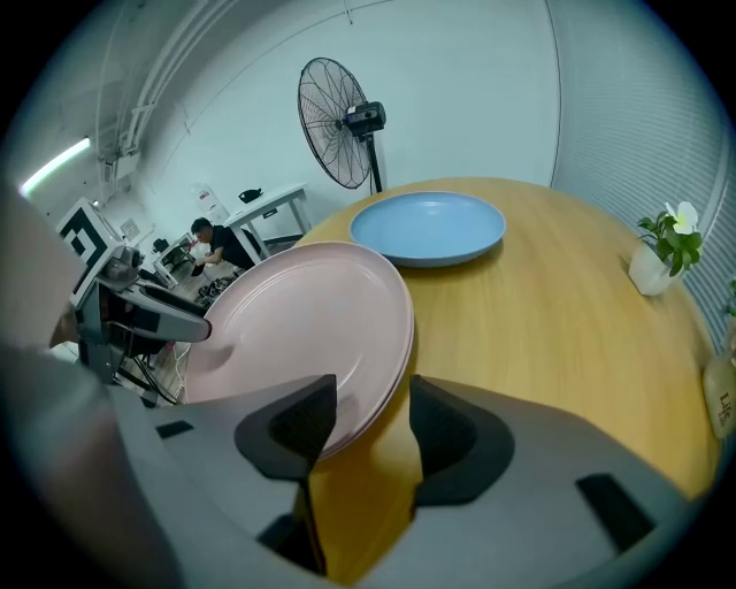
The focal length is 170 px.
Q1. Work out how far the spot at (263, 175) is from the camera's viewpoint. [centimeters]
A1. 160 cm.

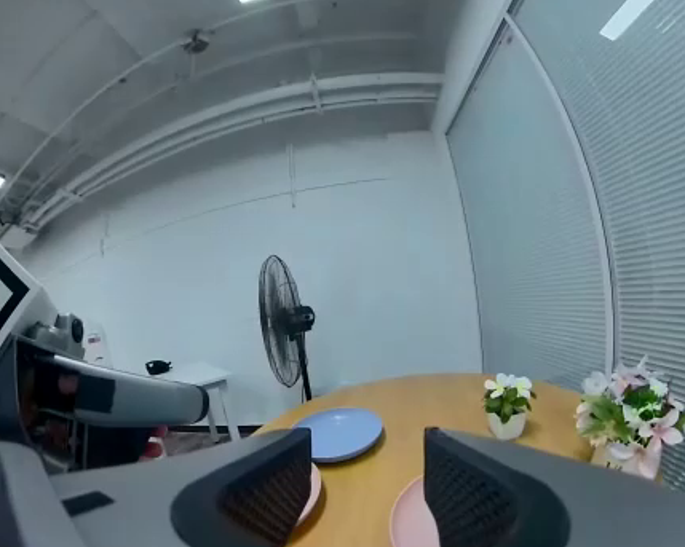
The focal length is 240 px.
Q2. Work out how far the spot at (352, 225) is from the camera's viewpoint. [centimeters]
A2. 205 cm.

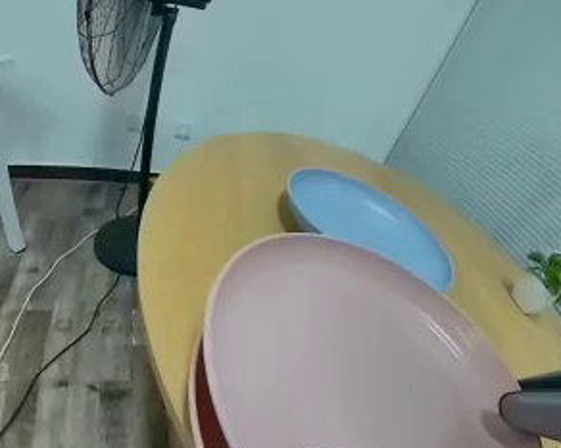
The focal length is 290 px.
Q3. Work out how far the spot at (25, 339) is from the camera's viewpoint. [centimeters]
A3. 72 cm.

